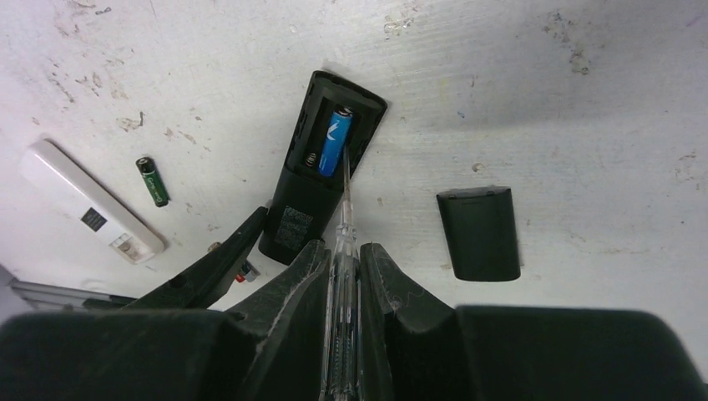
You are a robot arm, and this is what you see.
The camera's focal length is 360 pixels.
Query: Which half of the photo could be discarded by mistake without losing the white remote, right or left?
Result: right
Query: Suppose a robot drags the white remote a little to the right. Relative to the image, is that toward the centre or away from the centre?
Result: toward the centre
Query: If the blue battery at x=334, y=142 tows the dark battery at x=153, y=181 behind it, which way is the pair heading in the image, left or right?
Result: right
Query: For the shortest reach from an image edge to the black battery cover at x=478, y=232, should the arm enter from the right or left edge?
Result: right
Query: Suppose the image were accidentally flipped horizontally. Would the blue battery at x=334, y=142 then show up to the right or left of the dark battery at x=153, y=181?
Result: left
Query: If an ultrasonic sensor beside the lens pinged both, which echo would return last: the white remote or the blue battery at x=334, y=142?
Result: the white remote
